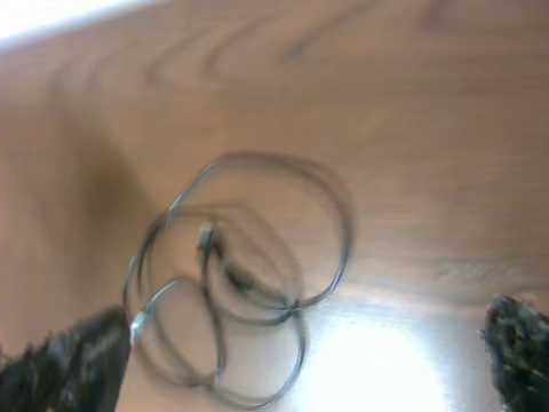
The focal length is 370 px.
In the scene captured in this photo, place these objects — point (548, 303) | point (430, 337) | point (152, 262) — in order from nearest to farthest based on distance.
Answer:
1. point (548, 303)
2. point (430, 337)
3. point (152, 262)

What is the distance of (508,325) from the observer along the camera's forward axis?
8.3 cm

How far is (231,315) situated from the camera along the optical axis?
0.425 m

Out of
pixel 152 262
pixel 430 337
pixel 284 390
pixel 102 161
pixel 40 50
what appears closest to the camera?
pixel 430 337

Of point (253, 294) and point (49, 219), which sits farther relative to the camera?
point (49, 219)

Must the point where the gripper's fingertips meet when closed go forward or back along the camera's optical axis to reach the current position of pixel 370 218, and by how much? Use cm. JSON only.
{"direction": "forward", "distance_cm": 24.8}

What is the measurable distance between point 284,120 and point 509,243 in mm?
236

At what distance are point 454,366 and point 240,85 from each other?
1.137ft

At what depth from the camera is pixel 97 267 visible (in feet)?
1.753

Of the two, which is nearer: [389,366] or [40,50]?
[389,366]

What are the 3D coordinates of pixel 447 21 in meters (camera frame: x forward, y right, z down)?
(0.304, 0.147, -0.157)

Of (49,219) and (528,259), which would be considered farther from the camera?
(49,219)

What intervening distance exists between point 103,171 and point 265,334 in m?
0.315

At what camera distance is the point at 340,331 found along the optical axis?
36.2 cm

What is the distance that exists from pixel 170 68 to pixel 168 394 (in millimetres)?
406

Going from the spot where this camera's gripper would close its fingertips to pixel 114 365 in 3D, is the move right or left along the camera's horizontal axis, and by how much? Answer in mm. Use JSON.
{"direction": "left", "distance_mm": 45}

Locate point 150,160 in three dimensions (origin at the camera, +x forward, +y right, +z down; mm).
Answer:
(478, -155, -57)

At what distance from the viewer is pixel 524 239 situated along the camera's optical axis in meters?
0.282

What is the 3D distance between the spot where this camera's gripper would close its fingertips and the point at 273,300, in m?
0.310

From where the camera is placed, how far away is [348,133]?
0.351 meters

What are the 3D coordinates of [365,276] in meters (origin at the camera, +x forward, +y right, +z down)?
(0.347, 0.086, 0.067)

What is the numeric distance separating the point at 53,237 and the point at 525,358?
64.0 cm

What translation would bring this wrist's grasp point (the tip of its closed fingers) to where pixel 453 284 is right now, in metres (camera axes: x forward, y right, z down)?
(0.214, 0.148, 0.033)

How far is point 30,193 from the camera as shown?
0.609 metres

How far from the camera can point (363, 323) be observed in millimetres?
350

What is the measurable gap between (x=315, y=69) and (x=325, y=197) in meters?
0.127

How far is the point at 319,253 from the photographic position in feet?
1.213
